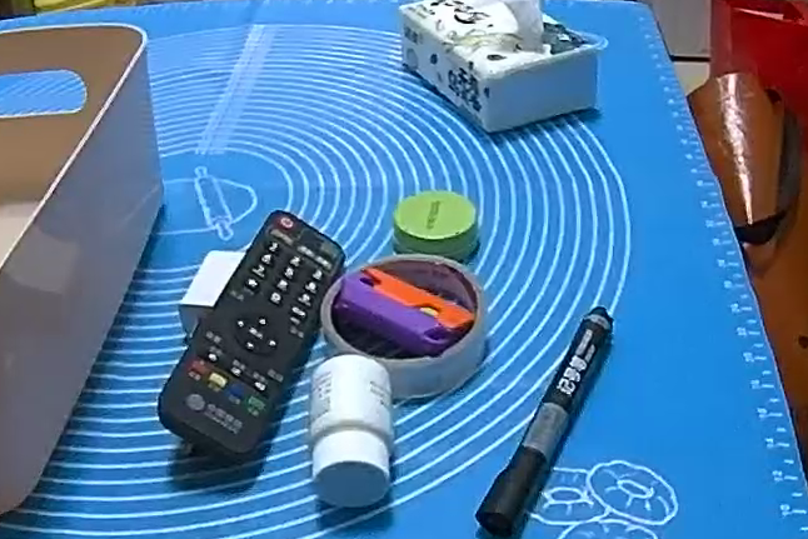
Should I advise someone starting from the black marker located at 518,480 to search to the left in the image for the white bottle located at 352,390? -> Yes
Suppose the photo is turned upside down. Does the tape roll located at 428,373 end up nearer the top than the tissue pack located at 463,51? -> Yes
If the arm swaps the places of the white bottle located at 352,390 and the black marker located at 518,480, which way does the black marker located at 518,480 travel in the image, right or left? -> Left
